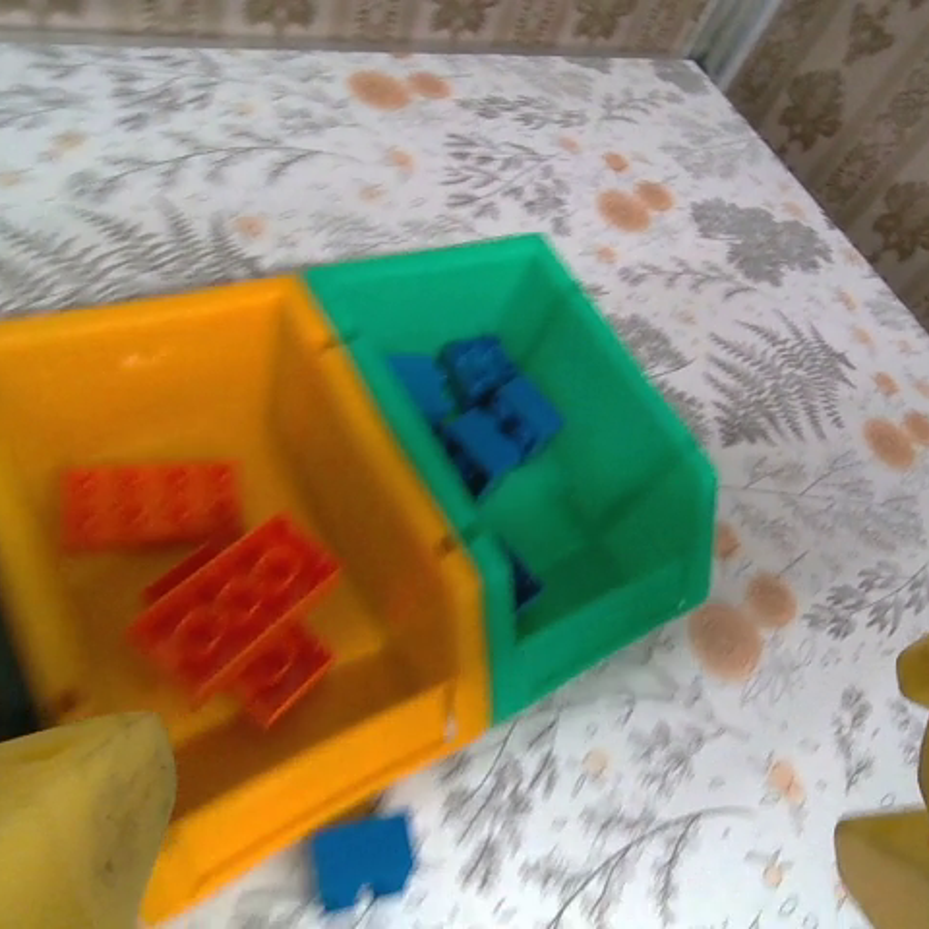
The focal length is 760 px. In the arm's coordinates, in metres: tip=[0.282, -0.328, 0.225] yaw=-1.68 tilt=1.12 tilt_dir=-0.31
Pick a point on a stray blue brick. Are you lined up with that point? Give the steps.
Stray blue brick: pixel (364, 858)
Spot straight below the gripper: (326, 895)
Error right in the picture ≈ 0.010 m
Error up in the picture ≈ 0.010 m
Picture right, in the arm's axes = (cos(yaw), sin(yaw)) = (cos(-1.68), sin(-1.68)) = (-0.109, -0.994)
Picture up, in the arm's axes = (-sin(yaw), cos(yaw)) = (0.994, -0.109)
Move = error right × picture right + error up × picture up = 0.010 × (-0.109, -0.994) + 0.010 × (0.994, -0.109) = (0.009, -0.011) m
Target = tip + move = (0.282, -0.328) + (0.009, -0.011) = (0.291, -0.339) m
Length of the move = √(0.009² + (-0.011)²) = 0.014 m
Lined up (within 0.02 m)? 0.014 < 0.02, so yes
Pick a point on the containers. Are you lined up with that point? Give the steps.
Containers: pixel (612, 417)
Spot straight below the gripper: (326, 895)
Error right in the picture ≈ 0.094 m
Error up in the picture ≈ 0.189 m
Picture right, in the arm's axes = (cos(yaw), sin(yaw)) = (cos(-1.68), sin(-1.68)) = (-0.109, -0.994)
Picture up, in the arm's axes = (-sin(yaw), cos(yaw)) = (0.994, -0.109)
Move = error right × picture right + error up × picture up = 0.094 × (-0.109, -0.994) + 0.189 × (0.994, -0.109) = (0.178, -0.114) m
Target = tip + move = (0.282, -0.328) + (0.178, -0.114) = (0.460, -0.442) m
Length of the move = √(0.178² + (-0.114)²) = 0.211 m
Lined up (within 0.02 m)? 0.211 ≥ 0.02, so no
